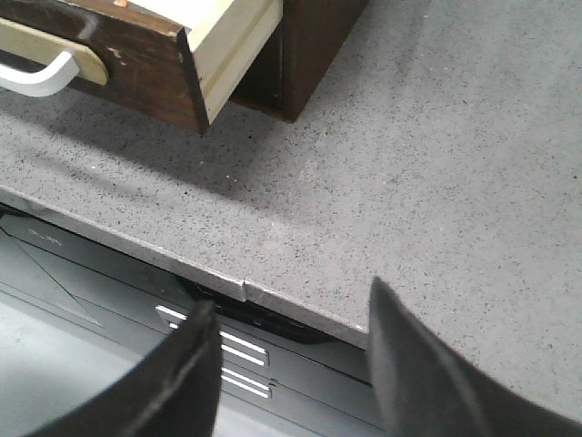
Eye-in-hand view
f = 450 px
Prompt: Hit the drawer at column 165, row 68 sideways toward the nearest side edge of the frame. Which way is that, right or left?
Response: left

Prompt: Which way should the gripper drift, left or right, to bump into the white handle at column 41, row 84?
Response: left

